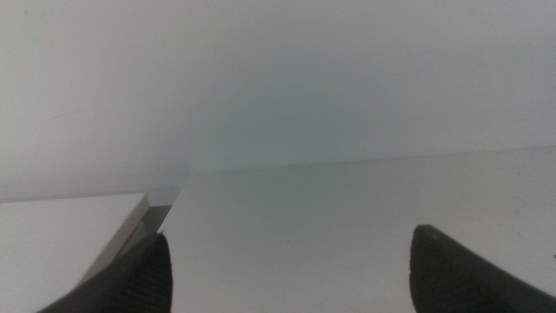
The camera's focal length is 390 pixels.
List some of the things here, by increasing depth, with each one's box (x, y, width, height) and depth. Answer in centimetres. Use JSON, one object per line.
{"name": "white cabinet", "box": [161, 149, 395, 164], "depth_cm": 46.9}
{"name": "white cabinet", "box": [0, 194, 149, 119], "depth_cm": 51.0}

